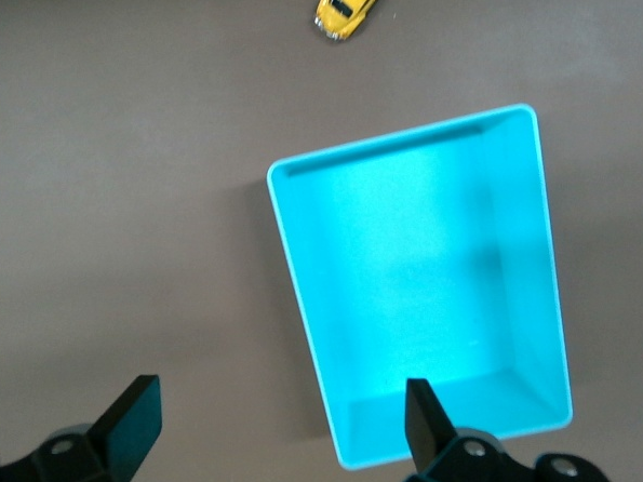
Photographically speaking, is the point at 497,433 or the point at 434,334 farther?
the point at 434,334

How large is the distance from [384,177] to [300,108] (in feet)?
0.395

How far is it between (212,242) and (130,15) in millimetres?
260

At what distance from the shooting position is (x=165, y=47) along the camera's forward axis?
0.444 metres

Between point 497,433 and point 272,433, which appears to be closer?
point 497,433

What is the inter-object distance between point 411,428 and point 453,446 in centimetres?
3.4

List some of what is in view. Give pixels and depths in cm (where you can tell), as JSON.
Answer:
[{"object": "car", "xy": [351, 1], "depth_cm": 41.3}, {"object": "bin", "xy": [399, 142]}]

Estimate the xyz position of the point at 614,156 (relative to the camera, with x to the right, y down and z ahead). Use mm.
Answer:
(332, -96, 473)

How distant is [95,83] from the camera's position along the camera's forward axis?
45.0 cm

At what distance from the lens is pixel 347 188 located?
476 millimetres

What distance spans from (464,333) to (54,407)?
0.524 meters

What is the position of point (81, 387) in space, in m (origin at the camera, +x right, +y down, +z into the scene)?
(-0.303, 0.185, 0.521)

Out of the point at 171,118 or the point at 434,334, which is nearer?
the point at 171,118

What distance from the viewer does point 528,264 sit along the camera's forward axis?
1.402ft

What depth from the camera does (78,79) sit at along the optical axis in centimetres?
44.9

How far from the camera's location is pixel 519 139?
1.266 feet

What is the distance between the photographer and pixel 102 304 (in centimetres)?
50.0

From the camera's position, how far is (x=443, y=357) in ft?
1.700
